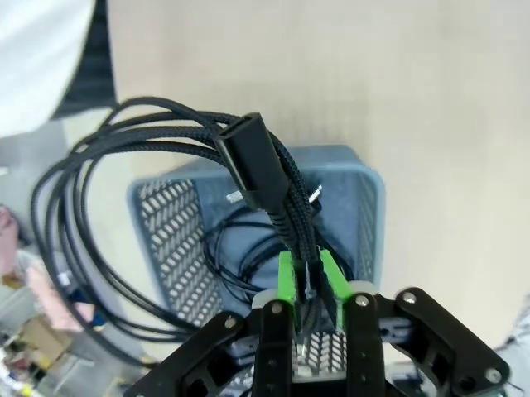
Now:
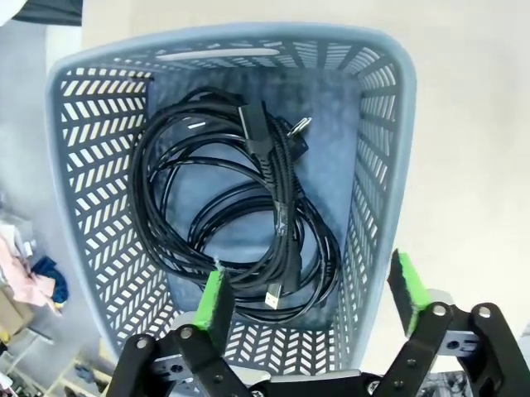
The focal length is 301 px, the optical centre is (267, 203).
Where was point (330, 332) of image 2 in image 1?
hidden
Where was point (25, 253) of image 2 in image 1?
[61, 283]
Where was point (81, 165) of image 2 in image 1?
[160, 241]
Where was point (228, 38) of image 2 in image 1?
hidden
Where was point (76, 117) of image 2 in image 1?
[152, 210]
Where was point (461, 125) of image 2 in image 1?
[438, 171]
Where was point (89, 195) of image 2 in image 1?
[168, 260]
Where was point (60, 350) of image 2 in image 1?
[101, 370]
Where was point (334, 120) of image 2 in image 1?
[339, 182]
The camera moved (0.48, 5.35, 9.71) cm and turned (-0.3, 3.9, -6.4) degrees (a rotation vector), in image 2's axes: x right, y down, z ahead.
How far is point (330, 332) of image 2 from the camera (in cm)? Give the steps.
Match in image 1: hidden, so can't triangulate
Depth by eye ~ 32.4 cm
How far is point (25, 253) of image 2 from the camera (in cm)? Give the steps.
Match in image 1: (61, 283)
Lens distortion: too large to triangulate
Depth by eye ~ 166.5 cm
